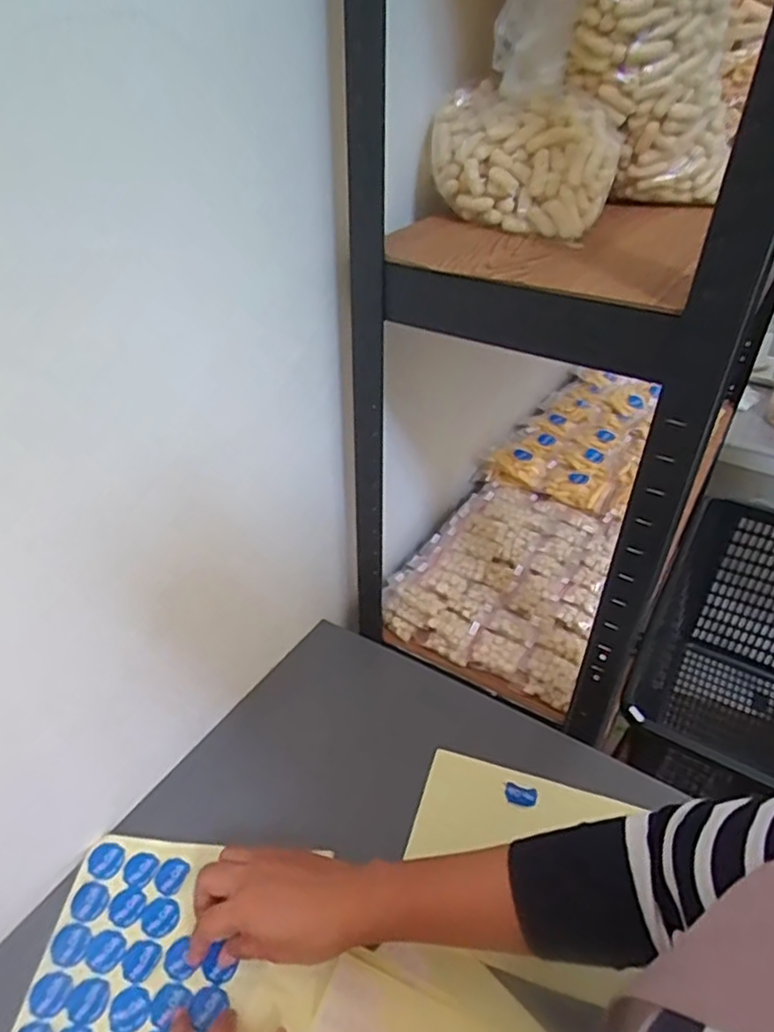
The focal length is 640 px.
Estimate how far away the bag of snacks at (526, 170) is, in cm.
56.5
